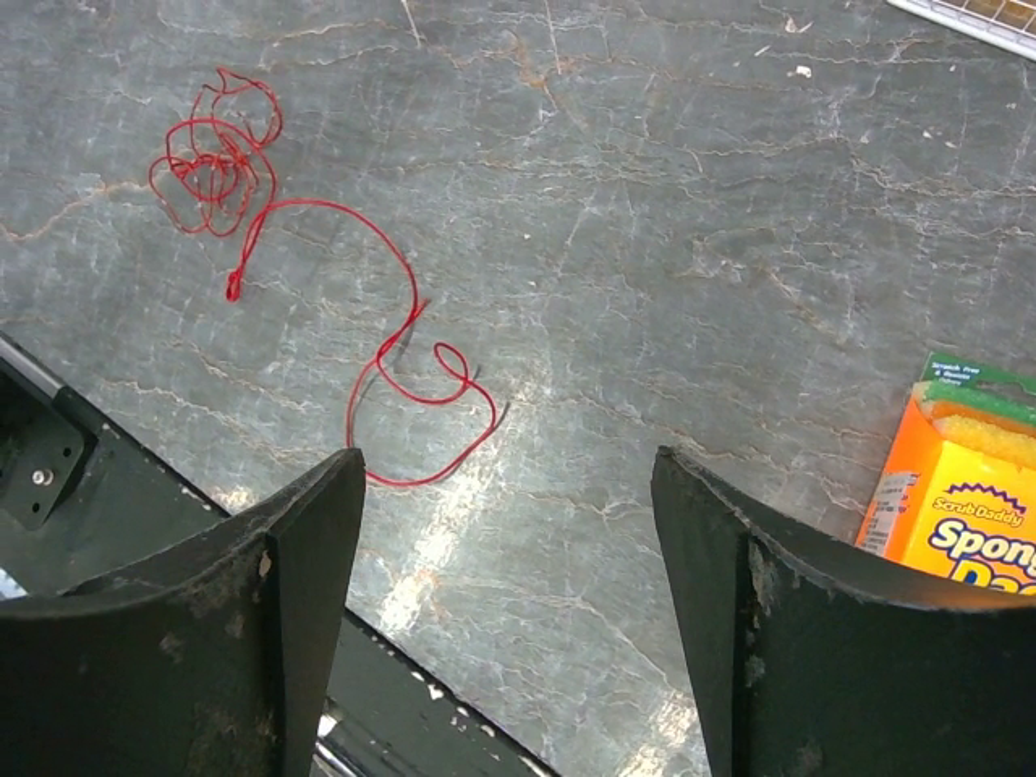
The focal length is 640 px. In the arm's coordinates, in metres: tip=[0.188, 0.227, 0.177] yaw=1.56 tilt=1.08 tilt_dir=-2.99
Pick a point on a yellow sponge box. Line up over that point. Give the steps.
Yellow sponge box: pixel (951, 513)
Spot straight below the gripper: (607, 483)
Offset right in the image ≈ 0.123 m
Offset up in the image ≈ -0.014 m
Image right, in the arm's axes = (cos(yaw), sin(yaw)) = (cos(1.56), sin(1.56)) = (0.011, 1.000)
Image up, in the arm's axes = (-sin(yaw), cos(yaw)) = (-1.000, 0.011)
Move = offset right × image right + offset up × image up = 0.123 × (0.011, 1.000) + (-0.014) × (-1.000, 0.011) = (0.015, 0.123) m
New position = tip + move = (0.188, 0.227) + (0.015, 0.123) = (0.203, 0.350) m
Distance to move = √(0.015² + 0.123²) = 0.124 m
Already lined up (within 0.02 m)? 0.124 ≥ 0.02, so no
